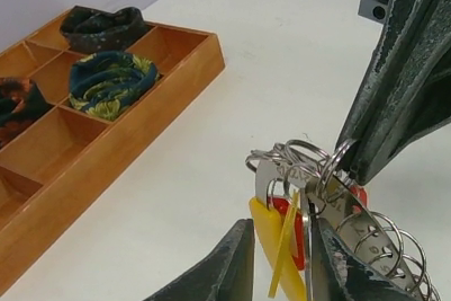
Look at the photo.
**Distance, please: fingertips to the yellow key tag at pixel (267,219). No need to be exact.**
Approximately 2 centimetres

